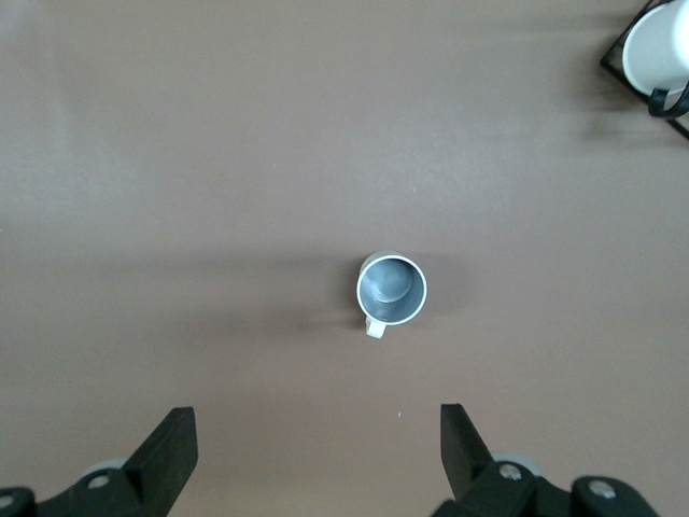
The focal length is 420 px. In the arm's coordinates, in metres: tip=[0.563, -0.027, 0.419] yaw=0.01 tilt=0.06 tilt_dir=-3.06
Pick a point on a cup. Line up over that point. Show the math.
Cup: pixel (391, 285)
Going straight down, the gripper lands at: (353, 266)
Gap right in the picture ≈ 0.052 m
Gap up in the picture ≈ -0.027 m
Picture right, in the arm's axes = (cos(yaw), sin(yaw)) = (cos(0.01), sin(0.01)) = (1.000, 0.010)
Picture up, in the arm's axes = (-sin(yaw), cos(yaw)) = (-0.010, 1.000)
Move = gap right × picture right + gap up × picture up = 0.052 × (1.000, 0.010) + (-0.027) × (-0.010, 1.000) = (0.052, -0.026) m
New position = tip + move = (0.563, -0.027) + (0.052, -0.026) = (0.615, -0.053) m
Length of the move = √(0.052² + (-0.026)²) = 0.058 m
Lined up to begin with (within 0.02 m)? 0.058 ≥ 0.02, so no
